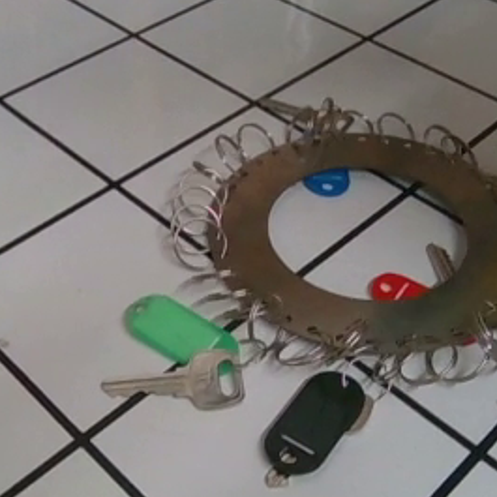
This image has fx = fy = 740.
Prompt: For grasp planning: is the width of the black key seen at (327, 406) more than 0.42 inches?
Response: Yep

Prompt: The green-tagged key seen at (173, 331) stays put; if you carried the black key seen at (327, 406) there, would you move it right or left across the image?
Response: Left

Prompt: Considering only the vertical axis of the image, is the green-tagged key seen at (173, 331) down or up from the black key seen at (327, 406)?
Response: Up

